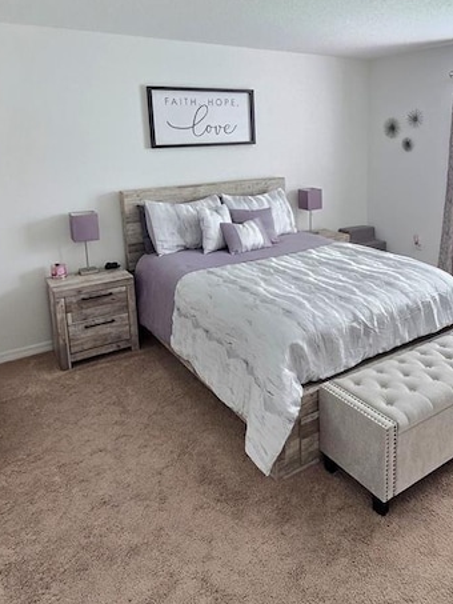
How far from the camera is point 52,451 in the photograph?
2.77 metres

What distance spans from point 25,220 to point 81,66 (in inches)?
48.2

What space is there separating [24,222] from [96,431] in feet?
5.48

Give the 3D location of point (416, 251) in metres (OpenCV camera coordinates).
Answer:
(2.02, -0.55, 4.74)

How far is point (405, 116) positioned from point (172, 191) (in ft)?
8.29

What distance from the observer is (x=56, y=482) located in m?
2.54

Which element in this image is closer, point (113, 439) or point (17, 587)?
point (17, 587)

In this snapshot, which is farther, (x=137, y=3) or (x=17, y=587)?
(x=137, y=3)

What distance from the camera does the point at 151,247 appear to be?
13.0ft

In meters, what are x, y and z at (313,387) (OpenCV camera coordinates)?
(0.43, 0.38, 2.31)

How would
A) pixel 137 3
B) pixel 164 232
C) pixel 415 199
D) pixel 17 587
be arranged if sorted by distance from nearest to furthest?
pixel 17 587 → pixel 137 3 → pixel 164 232 → pixel 415 199

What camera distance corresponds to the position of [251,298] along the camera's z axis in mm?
2720

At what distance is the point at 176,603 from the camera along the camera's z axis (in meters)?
1.87

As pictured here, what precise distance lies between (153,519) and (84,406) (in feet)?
3.65

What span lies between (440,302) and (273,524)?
1.52 metres

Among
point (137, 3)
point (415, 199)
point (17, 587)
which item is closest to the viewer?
point (17, 587)

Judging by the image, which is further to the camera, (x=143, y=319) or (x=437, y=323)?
(x=143, y=319)

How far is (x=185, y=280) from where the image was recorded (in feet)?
10.4

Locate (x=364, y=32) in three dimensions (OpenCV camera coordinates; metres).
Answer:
(1.07, -2.11, 3.27)

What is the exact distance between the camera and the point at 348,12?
271 centimetres

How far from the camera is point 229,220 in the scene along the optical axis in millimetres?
3898

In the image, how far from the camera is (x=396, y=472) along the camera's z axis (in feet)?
6.58

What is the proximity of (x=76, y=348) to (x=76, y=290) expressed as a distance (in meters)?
0.41
